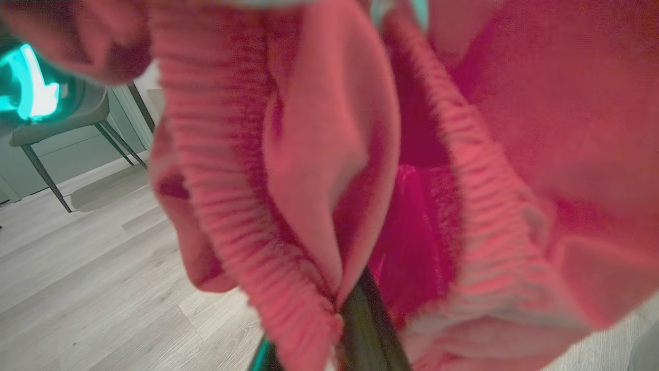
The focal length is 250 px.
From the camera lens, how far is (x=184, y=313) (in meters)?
0.840
